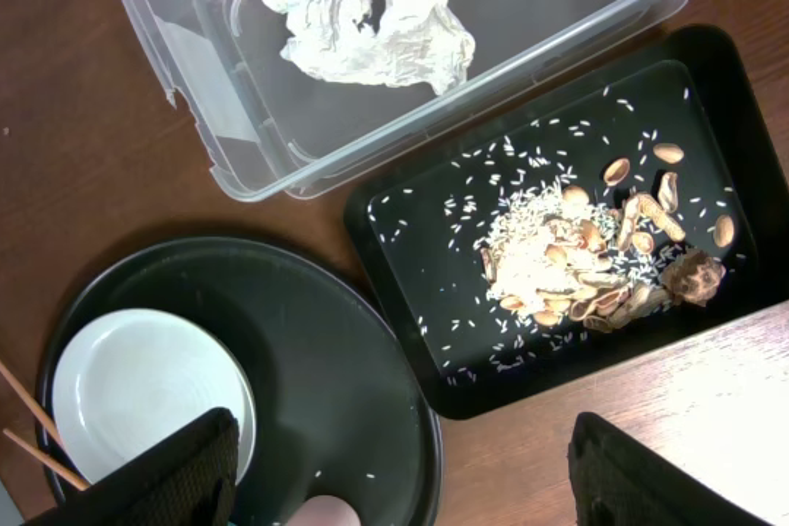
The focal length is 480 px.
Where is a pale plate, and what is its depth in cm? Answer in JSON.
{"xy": [146, 373], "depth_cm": 41.4}
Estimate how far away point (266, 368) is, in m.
0.40
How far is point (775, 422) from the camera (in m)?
0.35
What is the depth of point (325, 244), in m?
0.38
